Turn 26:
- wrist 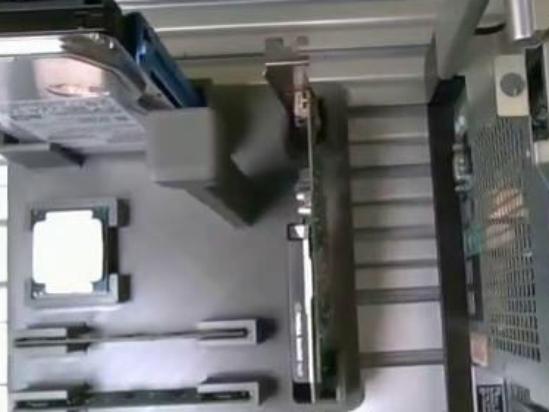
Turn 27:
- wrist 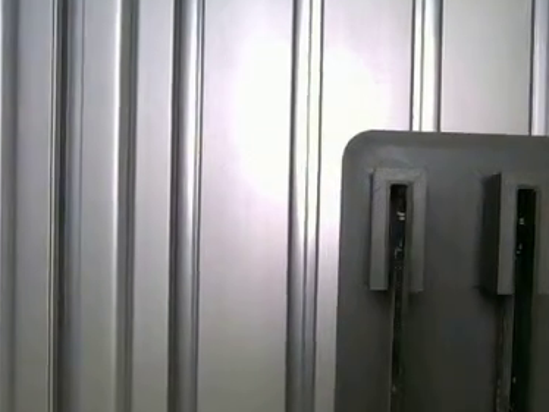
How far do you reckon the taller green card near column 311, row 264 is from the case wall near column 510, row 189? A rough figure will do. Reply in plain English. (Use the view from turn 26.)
Close to 101 mm.
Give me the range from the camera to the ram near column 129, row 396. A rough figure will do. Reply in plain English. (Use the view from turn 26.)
Roughly 349 mm.
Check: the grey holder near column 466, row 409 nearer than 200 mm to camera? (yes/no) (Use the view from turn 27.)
yes
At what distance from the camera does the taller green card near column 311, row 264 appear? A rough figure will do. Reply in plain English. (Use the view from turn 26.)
The camera is 284 mm from the taller green card near column 311, row 264.
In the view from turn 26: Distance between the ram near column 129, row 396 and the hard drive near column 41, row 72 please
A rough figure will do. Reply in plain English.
Just about 193 mm.
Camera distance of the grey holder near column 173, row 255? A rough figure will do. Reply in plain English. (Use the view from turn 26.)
Around 370 mm.
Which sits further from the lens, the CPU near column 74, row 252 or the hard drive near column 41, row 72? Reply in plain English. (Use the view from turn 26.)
The CPU is deeper.
